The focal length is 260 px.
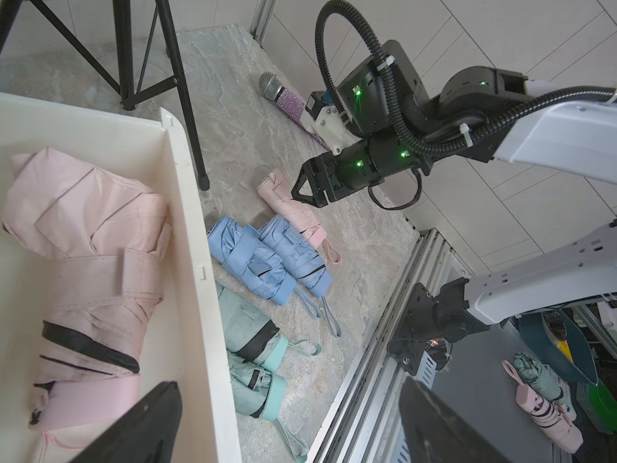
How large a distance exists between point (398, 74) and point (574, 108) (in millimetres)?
147

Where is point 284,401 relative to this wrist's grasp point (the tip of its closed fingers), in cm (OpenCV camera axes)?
(-3.1, 18.5, 28.5)

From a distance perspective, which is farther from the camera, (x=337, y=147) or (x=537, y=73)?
(x=537, y=73)

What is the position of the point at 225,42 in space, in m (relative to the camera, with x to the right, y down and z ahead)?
(-0.201, -0.423, 0.626)

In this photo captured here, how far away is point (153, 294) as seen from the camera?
181mm

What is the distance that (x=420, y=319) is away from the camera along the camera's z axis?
537 millimetres

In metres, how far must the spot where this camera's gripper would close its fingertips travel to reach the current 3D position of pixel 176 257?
0.149

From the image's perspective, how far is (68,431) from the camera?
14.5cm

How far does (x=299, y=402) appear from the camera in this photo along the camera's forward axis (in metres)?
0.388

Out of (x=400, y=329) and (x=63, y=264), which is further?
(x=400, y=329)

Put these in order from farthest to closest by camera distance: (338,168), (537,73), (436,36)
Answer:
(436,36) > (537,73) > (338,168)

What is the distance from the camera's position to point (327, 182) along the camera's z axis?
0.394m

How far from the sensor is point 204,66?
1.825 feet

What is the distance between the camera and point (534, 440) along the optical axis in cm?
63.0

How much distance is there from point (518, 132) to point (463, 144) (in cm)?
4.3

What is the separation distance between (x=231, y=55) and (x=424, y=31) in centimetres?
42.4

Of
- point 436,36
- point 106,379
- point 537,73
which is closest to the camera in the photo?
point 106,379

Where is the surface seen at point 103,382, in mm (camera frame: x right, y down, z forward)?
(-126, 87, 147)

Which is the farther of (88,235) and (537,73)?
(537,73)

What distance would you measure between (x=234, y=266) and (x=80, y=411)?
0.260 meters

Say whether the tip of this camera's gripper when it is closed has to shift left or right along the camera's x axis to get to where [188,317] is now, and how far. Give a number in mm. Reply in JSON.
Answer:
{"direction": "left", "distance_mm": 83}

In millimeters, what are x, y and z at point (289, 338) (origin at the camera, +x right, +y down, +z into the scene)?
(-33, 166, 418)

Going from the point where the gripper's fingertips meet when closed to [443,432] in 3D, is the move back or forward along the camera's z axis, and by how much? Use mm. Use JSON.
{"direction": "back", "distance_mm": 25}

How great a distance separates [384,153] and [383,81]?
0.283ft

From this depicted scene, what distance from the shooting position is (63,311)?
0.476 ft

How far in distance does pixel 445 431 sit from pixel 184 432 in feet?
0.717

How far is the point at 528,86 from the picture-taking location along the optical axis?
26.9 cm
